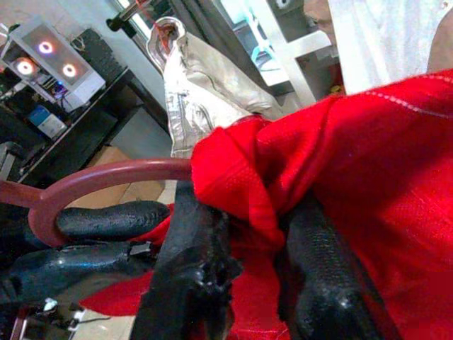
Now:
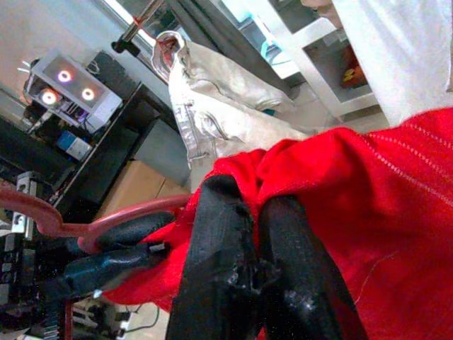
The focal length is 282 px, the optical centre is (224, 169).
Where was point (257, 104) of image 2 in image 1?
[248, 105]
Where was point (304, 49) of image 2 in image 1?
[296, 59]
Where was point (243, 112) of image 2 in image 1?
[235, 110]
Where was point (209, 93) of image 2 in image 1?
[204, 86]
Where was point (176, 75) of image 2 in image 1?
[173, 62]
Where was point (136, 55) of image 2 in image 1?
[131, 36]
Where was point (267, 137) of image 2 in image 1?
hidden
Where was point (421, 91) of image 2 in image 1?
hidden
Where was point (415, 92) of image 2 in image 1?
hidden
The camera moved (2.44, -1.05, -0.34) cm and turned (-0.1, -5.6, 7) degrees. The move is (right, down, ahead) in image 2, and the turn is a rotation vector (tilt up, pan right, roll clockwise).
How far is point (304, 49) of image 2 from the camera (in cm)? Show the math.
Same point in image 1: (296, 59)
Lens distortion: small
With the camera's turn undone = (296, 59) rotated by (0.1, 5.6, -7) degrees = (312, 45)
Parallax in x = 312 − 304 = 8 px, too small to triangulate
Depth ≈ 95.5 cm
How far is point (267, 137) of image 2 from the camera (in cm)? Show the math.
Same point in image 1: hidden, so can't triangulate
Depth ≈ 58.0 cm
